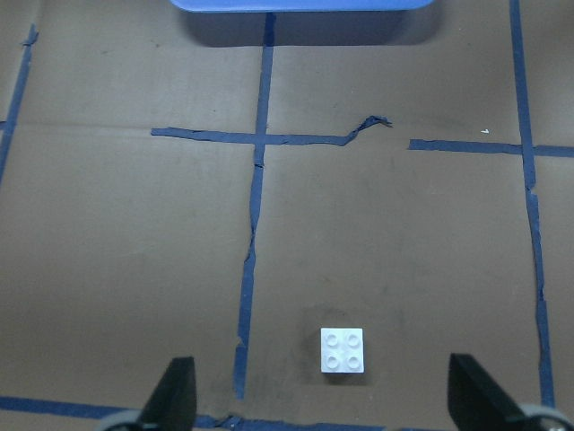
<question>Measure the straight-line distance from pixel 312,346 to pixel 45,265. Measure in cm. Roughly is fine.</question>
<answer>Approx. 24 centimetres</answer>
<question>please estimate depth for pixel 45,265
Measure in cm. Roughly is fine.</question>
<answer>Approx. 36 centimetres</answer>
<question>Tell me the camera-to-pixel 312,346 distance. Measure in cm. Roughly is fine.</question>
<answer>Approx. 33 centimetres</answer>
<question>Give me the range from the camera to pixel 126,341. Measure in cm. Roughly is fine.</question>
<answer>Approx. 34 centimetres</answer>
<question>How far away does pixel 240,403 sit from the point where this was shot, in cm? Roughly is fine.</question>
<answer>Approx. 32 centimetres</answer>
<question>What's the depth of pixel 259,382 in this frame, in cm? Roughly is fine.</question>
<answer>Approx. 33 centimetres</answer>
